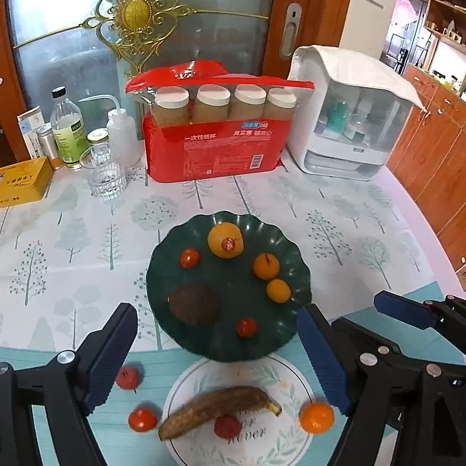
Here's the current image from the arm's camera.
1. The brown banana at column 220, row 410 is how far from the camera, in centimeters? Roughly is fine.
25cm.
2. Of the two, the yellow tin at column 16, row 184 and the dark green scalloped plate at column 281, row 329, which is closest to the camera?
The dark green scalloped plate.
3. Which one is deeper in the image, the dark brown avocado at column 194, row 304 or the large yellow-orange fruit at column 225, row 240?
The large yellow-orange fruit.
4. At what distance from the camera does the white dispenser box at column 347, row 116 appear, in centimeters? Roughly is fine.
44cm.
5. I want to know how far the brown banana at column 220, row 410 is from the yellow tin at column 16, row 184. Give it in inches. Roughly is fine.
23in.
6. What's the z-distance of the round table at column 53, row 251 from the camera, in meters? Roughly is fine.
0.39m.
